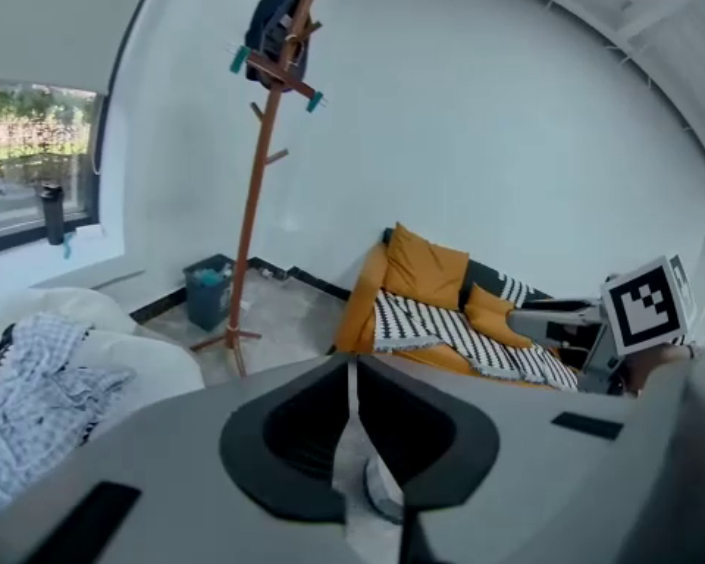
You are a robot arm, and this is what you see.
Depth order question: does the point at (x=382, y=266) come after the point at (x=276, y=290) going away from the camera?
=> no
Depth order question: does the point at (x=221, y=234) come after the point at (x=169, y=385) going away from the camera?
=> yes
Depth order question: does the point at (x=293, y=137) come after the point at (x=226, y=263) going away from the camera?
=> yes
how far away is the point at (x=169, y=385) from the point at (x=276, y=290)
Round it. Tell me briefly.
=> Looks like 110 centimeters.
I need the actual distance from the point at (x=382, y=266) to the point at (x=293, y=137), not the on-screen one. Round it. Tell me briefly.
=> About 104 centimeters, straight-line.
